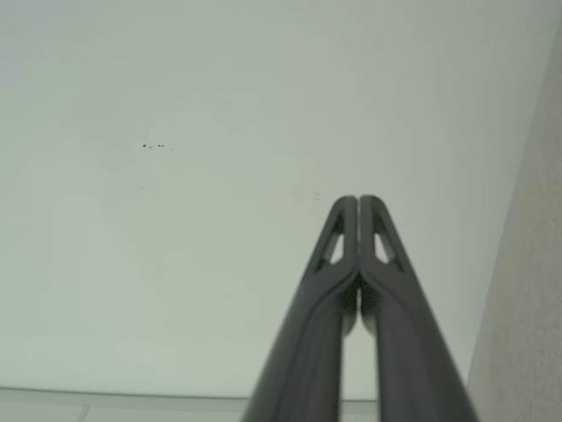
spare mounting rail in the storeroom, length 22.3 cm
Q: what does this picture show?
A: It shows a gripper with its two finger tips close together against a mostly blank, pale greenish-white surface, with a rough grey area to the right.
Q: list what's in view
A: Two grey gripper fingers, a large pale surface with a few tiny dark marks, a rough grey strip along the right edge, and a thin dark line near the bottom.
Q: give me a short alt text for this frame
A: Dark grey gripper fingers in front of a plain pale surface with a few small dark marks.
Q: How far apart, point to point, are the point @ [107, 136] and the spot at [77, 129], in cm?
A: 4.4 cm
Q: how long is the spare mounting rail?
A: The spare mounting rail is 22.3 cm long.
